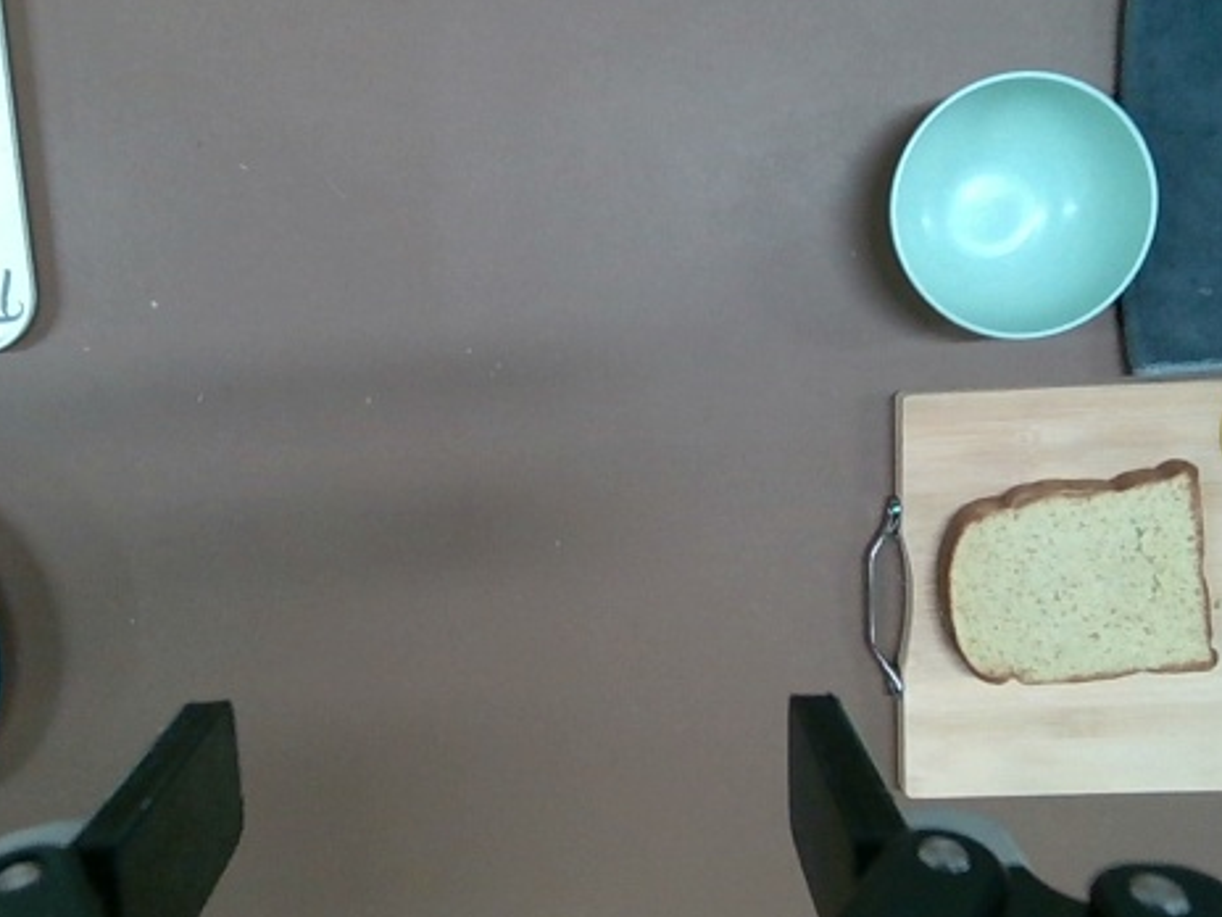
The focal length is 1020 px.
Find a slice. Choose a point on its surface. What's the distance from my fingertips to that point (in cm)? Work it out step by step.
Where the fingertips would meet: pixel (515, 720), depth ≈ 16.4 cm
Slice: pixel (1078, 578), depth ≈ 54.7 cm
Ahead = object depth - fingertip depth = 54.7 - 16.4 = 38.3 cm
Right of the fingertips ≈ 27.8 cm
Down from the fingertips ≈ 6.4 cm
Straight-line distance = sqrt(ahead^2 + right^2 + down^2) = sqrt(38.3^2 + 27.8^2 + 6.4^2) = 47.8 cm
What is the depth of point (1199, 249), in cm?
55.6
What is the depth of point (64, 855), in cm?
11.0
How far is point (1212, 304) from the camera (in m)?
0.559
